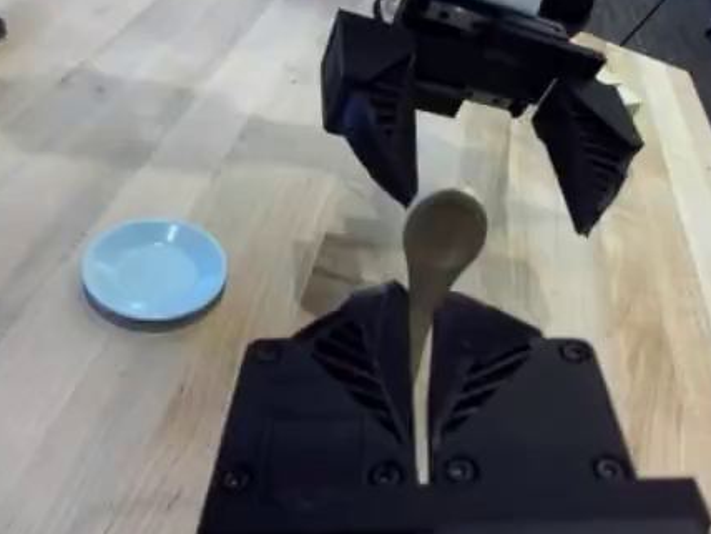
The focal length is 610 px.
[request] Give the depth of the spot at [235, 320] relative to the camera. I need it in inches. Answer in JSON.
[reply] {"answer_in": 14.8}
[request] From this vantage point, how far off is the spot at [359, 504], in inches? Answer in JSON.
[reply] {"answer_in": 4.0}
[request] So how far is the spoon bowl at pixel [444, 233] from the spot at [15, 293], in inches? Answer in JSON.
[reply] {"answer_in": 11.0}
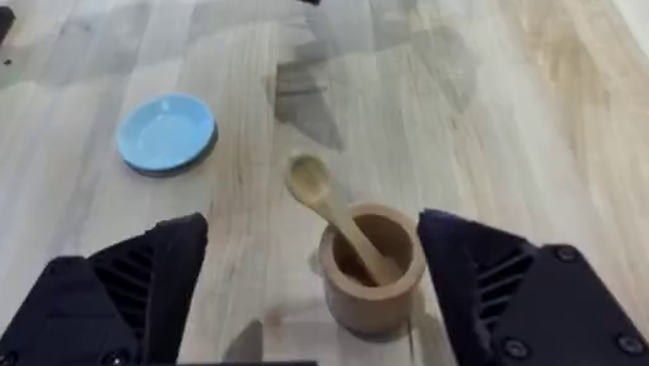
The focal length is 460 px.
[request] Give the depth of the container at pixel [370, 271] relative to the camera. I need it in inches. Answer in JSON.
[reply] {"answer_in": 10.7}
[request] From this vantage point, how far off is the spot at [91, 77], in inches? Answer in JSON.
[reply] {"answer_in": 16.9}
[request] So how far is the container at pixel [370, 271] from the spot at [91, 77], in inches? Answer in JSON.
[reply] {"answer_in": 13.0}
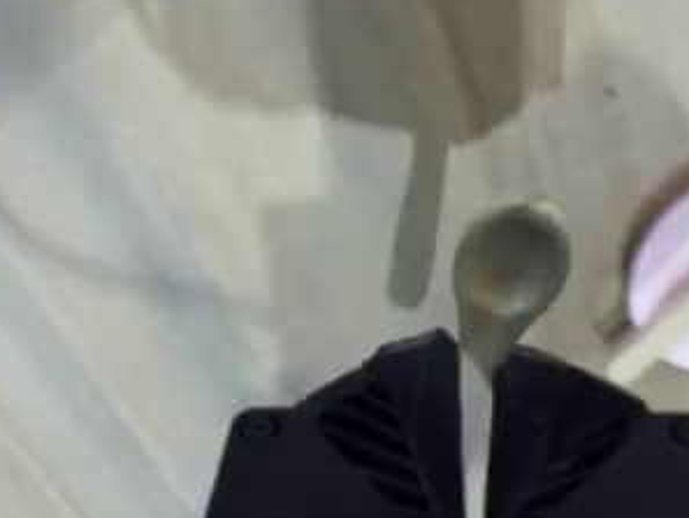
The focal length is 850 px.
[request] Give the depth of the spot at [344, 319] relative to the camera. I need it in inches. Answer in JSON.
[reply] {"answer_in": 11.4}
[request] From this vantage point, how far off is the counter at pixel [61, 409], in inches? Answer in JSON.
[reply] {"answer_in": 12.0}
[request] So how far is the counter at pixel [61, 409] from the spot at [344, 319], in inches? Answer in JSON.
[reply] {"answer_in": 4.0}
